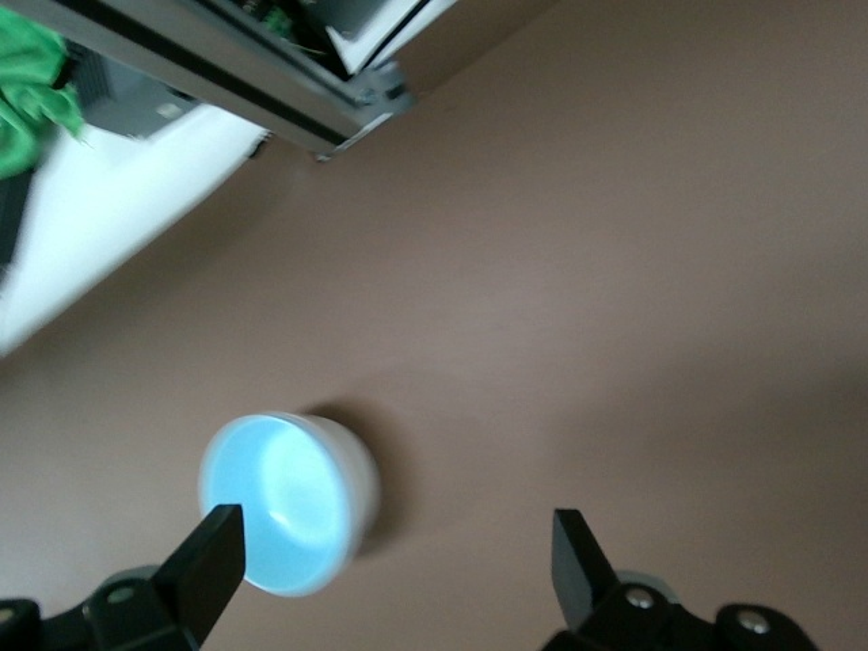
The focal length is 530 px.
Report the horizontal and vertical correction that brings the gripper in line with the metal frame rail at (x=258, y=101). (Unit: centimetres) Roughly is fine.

9 left / 17 up

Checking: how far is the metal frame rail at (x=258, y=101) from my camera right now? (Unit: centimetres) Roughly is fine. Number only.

29

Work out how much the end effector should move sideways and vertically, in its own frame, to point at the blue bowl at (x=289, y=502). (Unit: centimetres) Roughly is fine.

10 left / 10 down

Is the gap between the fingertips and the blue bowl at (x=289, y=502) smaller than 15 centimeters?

Nope.

